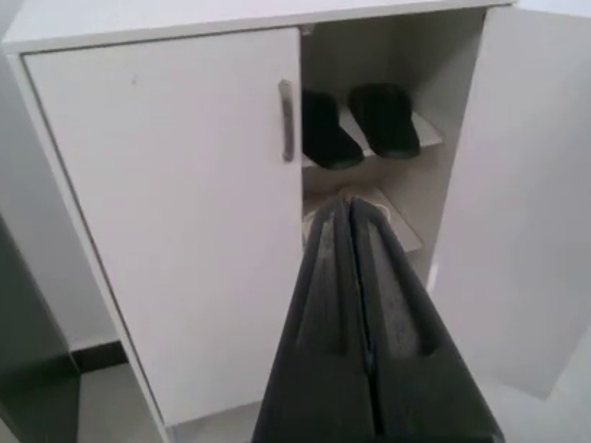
Need depth of the black slippers at (388,119) from the camera. [cm] approximately 70.9 cm
How far from the camera would you say the spot at (148,340) is? [cm] approximately 65.7 cm
What's the 3D distance the black slippers at (388,119) to the spot at (491,261)? [cm] approximately 25.8 cm
Taking depth into account, what's the distance between the spot at (470,89) and the spot at (510,165)? [cm] approximately 11.2 cm
Is it the case that the spot at (317,162) lies farther from the camera than the spot at (63,284)? (Y/N) N
